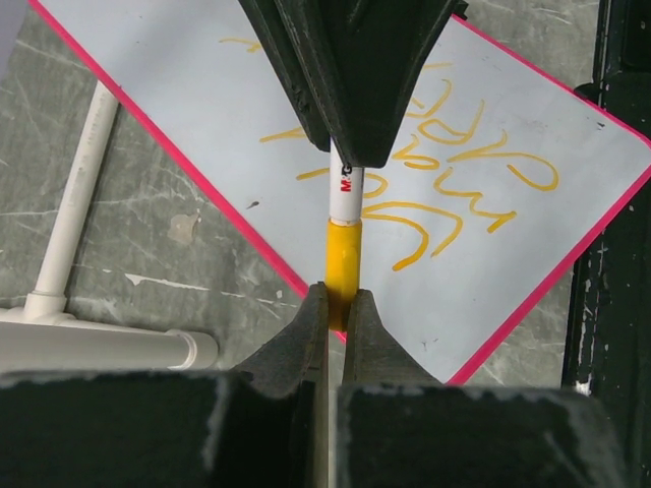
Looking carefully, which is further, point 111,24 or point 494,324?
point 111,24

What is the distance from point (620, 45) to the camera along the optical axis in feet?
1.23

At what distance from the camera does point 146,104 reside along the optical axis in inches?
11.29

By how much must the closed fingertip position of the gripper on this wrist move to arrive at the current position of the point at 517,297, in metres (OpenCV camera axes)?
(0.095, 0.010, 0.078)

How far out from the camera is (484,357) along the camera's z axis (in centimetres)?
20.6

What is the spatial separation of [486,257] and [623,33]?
0.30 metres

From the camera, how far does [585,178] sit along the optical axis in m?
0.29

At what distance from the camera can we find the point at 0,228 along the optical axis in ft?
1.79

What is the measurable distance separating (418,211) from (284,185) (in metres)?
0.08

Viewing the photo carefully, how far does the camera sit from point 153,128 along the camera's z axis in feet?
0.91

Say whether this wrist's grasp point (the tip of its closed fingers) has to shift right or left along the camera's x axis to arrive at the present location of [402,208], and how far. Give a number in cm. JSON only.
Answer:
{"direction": "right", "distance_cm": 3.8}

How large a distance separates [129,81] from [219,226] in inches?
7.34

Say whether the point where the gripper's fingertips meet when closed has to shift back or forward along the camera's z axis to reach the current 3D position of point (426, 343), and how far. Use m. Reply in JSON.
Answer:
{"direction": "forward", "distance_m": 0.059}

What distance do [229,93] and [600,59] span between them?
1.100 feet

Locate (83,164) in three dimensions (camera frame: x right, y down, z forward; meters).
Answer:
(-0.260, -0.086, 0.498)

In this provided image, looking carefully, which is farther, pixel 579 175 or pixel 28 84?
pixel 28 84

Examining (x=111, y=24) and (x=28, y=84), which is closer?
(x=111, y=24)

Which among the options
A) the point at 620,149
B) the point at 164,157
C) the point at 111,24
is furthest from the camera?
the point at 164,157

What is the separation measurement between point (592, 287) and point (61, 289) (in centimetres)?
51.3

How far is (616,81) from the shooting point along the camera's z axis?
1.215 feet

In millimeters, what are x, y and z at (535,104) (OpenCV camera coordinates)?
(166, -111, 333)

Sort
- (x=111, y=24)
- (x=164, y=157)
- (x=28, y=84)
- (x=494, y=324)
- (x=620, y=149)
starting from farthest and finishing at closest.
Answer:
(x=28, y=84) → (x=164, y=157) → (x=111, y=24) → (x=620, y=149) → (x=494, y=324)

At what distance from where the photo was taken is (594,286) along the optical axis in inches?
13.45

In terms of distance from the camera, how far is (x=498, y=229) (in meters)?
0.25

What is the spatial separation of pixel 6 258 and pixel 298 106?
1.807 ft

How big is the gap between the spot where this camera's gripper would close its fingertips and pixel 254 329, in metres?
0.29

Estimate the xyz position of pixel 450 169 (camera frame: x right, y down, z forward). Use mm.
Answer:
(81, -49, 280)
